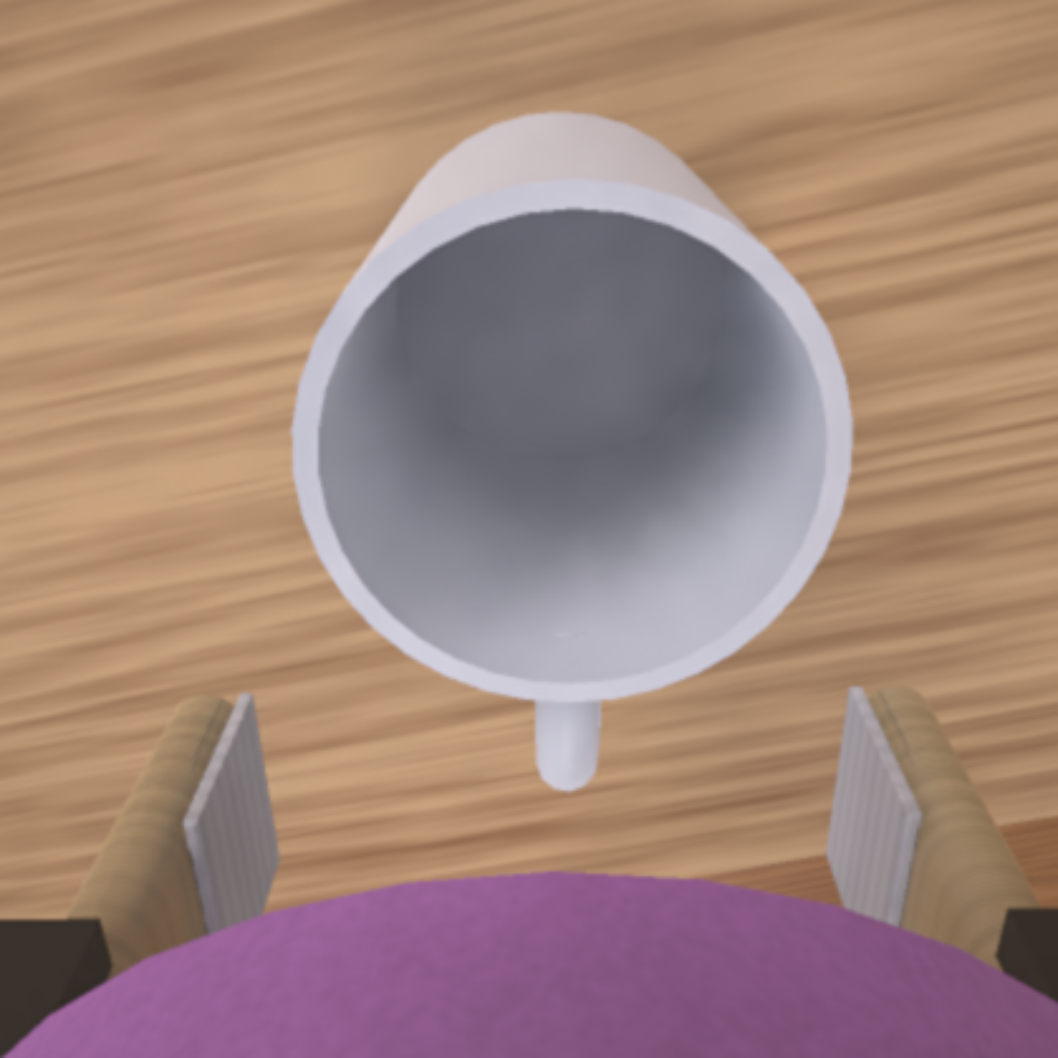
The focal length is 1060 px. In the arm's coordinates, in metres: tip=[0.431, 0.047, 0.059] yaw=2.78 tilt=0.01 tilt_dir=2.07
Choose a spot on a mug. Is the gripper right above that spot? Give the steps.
Mug: at (569, 427)
Where the gripper would land: (545, 434)
Gap right in the picture ≈ 0.005 m
Gap up in the picture ≈ 0.001 m
Picture right, in the arm's axes = (cos(yaw), sin(yaw)) = (cos(2.78), sin(2.78)) = (-0.935, 0.354)
Picture up, in the arm's axes = (-sin(yaw), cos(yaw)) = (-0.354, -0.935)
Move = gap right × picture right + gap up × picture up = 0.005 × (-0.935, 0.354) + 0.001 × (-0.354, -0.935) = (-0.005, 0.001) m
Target = tip + move = (0.431, 0.047) + (-0.005, 0.001) = (0.426, 0.048) m
Length of the move = √((-0.005)² + 0.001²) = 0.005 m
Lined up (within 0.02 m)? 0.005 < 0.02, so yes
